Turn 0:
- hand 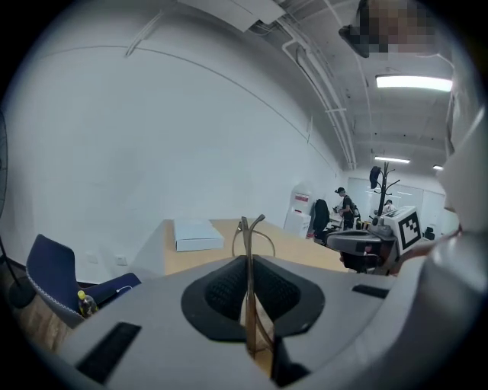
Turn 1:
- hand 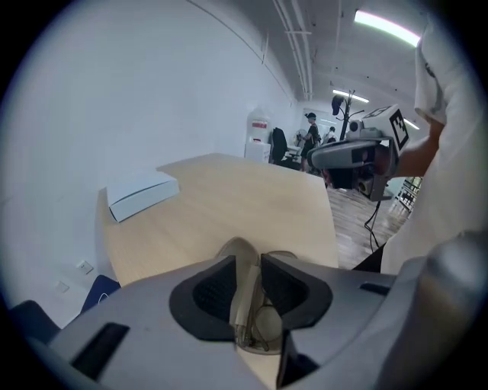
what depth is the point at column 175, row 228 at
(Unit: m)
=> Approximately 0.27 m.
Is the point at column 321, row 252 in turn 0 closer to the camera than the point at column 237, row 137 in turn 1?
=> Yes.
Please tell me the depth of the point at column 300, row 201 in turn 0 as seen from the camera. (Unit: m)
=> Approximately 1.65 m.
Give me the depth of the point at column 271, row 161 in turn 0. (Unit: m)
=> Approximately 1.37 m.
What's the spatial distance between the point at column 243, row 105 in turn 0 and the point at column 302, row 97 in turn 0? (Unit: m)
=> Approximately 1.51 m.
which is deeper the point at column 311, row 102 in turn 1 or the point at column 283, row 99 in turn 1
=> The point at column 311, row 102 in turn 1.
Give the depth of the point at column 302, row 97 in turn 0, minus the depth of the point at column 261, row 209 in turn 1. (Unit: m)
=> 1.24 m.
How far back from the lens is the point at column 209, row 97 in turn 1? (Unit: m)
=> Approximately 0.81 m.
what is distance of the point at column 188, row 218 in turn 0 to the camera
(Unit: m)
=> Approximately 0.89 m.
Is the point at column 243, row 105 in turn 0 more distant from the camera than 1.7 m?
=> No.
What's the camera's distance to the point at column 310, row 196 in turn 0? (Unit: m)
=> Approximately 1.61 m.
